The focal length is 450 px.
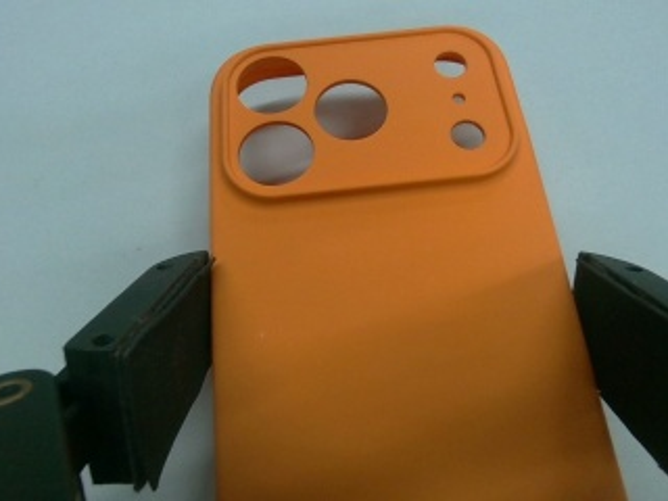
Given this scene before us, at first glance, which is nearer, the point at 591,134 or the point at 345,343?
the point at 345,343

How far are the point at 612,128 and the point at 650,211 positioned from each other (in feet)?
0.093

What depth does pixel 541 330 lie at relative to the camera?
0.081 m

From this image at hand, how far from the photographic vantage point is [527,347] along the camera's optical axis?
8.1 cm

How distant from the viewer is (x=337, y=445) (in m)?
0.077

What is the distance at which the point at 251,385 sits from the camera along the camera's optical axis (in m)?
0.081

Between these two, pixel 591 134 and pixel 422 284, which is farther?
pixel 591 134

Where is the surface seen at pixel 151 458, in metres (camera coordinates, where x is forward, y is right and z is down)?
(0.065, -0.026, 0.030)

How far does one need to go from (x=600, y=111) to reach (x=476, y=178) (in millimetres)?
78

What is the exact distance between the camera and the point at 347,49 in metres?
0.098

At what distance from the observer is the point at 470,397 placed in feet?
0.258

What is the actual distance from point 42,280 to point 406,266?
95mm

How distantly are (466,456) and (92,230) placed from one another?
10.7cm

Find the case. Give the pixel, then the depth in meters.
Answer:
(391, 314), 0.083 meters

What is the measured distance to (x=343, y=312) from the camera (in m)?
0.083

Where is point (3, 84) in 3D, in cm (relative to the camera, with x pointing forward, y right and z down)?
(14.2, -10.3, -5.2)

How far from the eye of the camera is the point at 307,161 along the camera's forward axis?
12.2 cm

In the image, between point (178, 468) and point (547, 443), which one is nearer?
point (547, 443)
